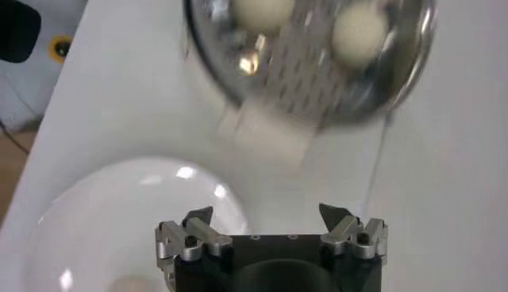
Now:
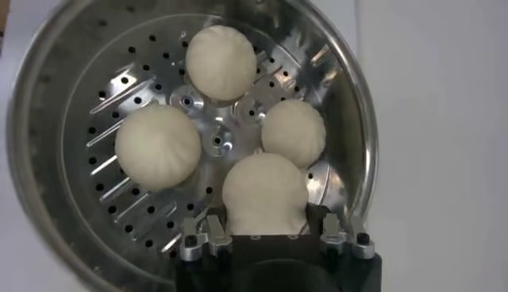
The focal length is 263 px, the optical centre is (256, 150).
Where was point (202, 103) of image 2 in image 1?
out of view
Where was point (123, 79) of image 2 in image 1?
out of view
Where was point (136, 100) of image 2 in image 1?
out of view
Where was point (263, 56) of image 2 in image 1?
out of view
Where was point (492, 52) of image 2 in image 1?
out of view
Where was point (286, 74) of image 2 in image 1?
out of view
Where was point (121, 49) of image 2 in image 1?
out of view
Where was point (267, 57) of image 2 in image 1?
out of view
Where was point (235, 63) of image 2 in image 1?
out of view
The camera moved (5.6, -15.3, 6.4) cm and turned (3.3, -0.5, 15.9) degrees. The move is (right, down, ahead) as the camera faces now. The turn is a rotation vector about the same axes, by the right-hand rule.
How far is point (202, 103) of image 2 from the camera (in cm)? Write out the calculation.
In image 1: out of view, so can't triangulate
Estimated depth ~ 28.2 cm
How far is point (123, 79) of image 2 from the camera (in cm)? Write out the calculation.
In image 1: out of view, so can't triangulate
Estimated depth ~ 26.0 cm
